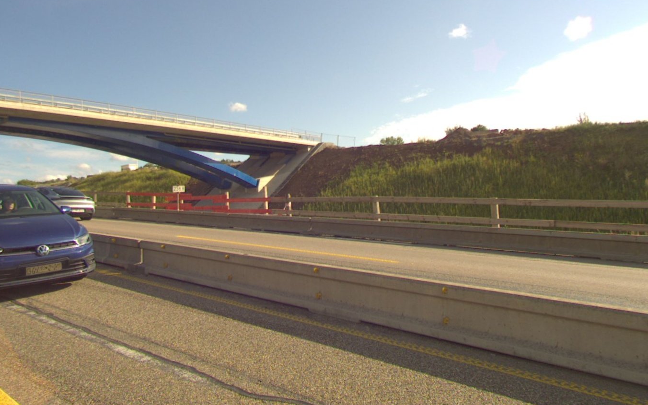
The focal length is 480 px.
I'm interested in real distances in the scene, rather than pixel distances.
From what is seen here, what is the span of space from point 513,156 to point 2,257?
46.4 meters

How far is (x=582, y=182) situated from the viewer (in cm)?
3907

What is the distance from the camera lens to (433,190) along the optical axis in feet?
152

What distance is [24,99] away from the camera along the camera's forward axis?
1450 inches

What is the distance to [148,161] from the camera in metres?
54.7

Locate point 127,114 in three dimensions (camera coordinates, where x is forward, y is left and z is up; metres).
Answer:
(44.05, 18.58, 8.09)

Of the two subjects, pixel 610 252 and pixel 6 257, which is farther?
pixel 610 252

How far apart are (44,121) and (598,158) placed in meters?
47.4

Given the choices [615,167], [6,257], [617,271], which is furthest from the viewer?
[615,167]

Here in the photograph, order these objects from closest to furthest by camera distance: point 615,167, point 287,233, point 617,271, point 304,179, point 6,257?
point 6,257
point 617,271
point 287,233
point 615,167
point 304,179

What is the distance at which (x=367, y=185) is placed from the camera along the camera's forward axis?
5189 centimetres

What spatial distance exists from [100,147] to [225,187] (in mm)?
17797

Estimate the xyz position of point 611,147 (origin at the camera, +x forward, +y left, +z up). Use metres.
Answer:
(42.00, -24.69, 4.63)

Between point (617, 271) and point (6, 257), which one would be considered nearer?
point (6, 257)

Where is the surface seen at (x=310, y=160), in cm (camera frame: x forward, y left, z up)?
(6411, 184, 549)

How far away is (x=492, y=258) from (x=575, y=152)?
1549 inches

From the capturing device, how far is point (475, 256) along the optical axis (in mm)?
10371

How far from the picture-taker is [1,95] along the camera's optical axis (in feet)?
116

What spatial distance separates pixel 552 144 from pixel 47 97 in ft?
149

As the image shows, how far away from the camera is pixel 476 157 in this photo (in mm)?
48695

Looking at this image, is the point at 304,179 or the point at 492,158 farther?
the point at 304,179

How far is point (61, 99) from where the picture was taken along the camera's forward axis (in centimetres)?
3913

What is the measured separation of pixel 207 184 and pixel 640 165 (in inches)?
1840
